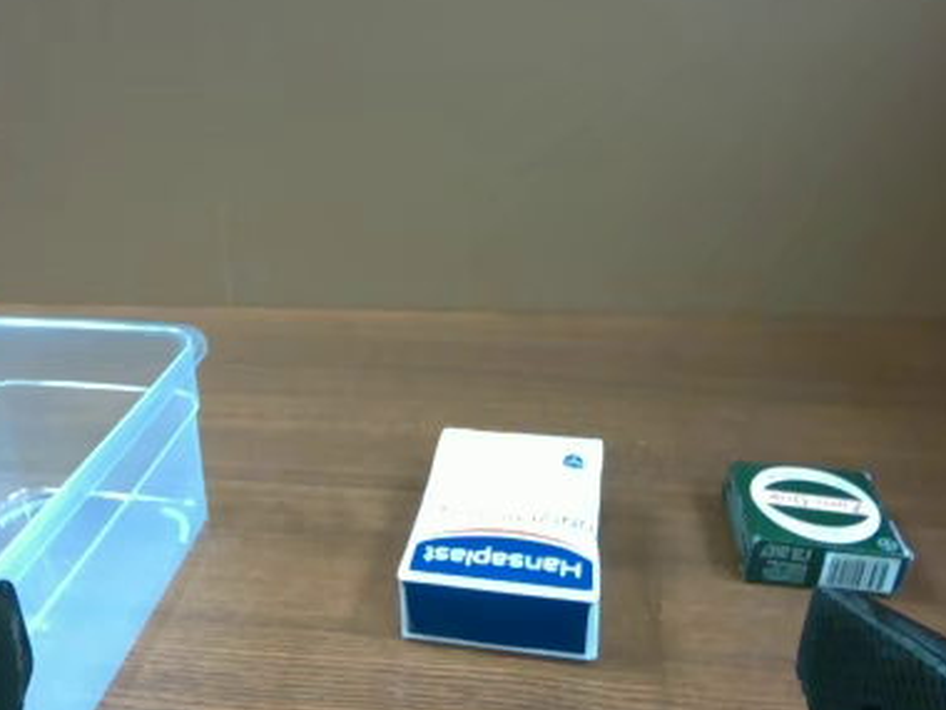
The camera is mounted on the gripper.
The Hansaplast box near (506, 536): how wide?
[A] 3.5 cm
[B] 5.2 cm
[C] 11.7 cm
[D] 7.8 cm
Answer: [D]
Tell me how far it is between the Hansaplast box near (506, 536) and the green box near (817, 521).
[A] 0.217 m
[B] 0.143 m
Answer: [B]
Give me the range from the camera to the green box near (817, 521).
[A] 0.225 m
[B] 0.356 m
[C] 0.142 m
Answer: [B]
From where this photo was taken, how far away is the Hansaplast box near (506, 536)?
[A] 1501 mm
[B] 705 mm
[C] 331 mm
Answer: [C]
